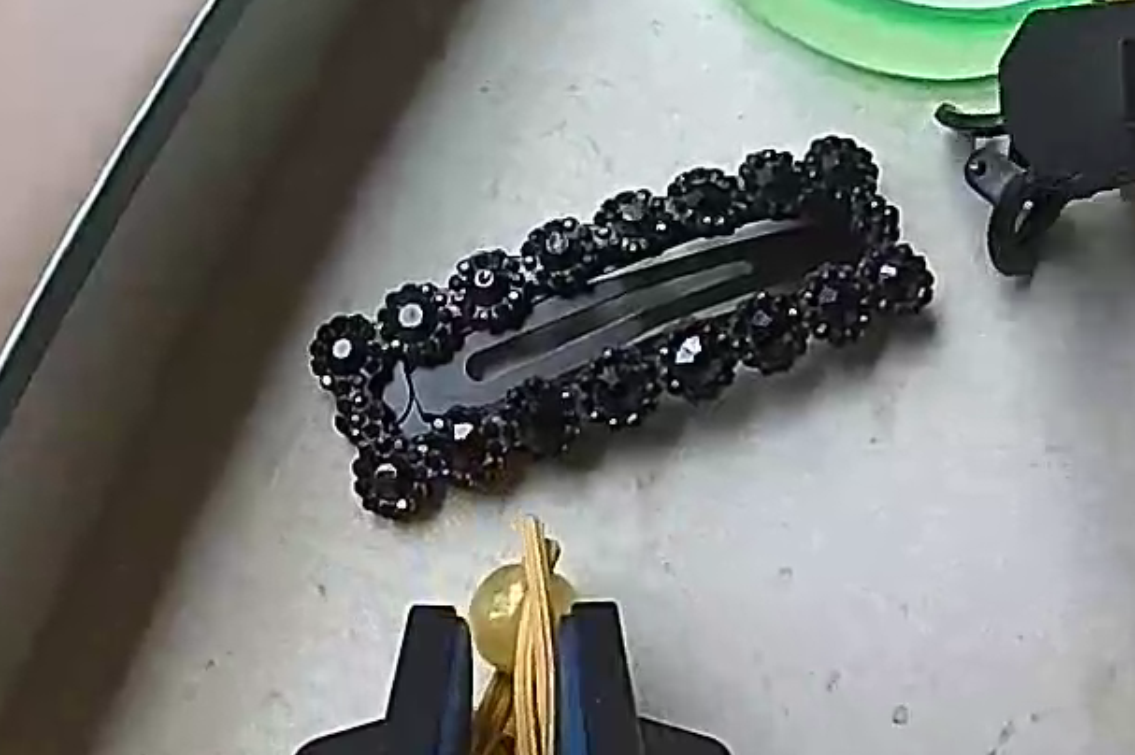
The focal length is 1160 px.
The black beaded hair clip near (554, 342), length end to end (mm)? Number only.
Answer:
79
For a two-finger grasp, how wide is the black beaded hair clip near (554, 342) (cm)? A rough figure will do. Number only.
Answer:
3
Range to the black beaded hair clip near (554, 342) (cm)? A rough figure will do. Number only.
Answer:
15
